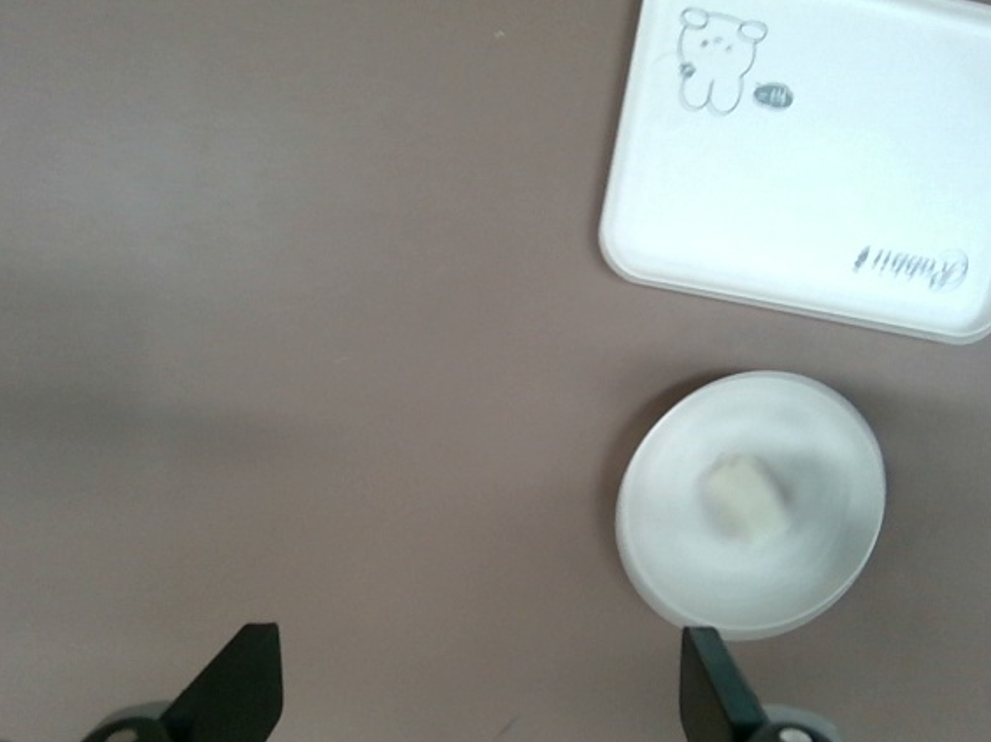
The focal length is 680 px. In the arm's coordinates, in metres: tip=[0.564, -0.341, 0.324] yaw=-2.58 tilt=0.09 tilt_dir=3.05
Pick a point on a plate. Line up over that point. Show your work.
Plate: pixel (679, 542)
Going straight down, the gripper lands at: (477, 431)
Error right in the image ≈ 0.149 m
Error up in the image ≈ -0.090 m
Image right, in the arm's axes = (cos(yaw), sin(yaw)) = (cos(-2.58), sin(-2.58)) = (-0.846, -0.533)
Image up, in the arm's axes = (-sin(yaw), cos(yaw)) = (0.533, -0.846)
Move = error right × image right + error up × image up = 0.149 × (-0.846, -0.533) + (-0.090) × (0.533, -0.846) = (-0.174, -0.003) m
Goal = tip + move = (0.564, -0.341) + (-0.174, -0.003) = (0.390, -0.344) m
Length of the move = √((-0.174)² + (-0.003)²) = 0.174 m
Lined up already (within 0.02 m)? 0.174 ≥ 0.02, so no
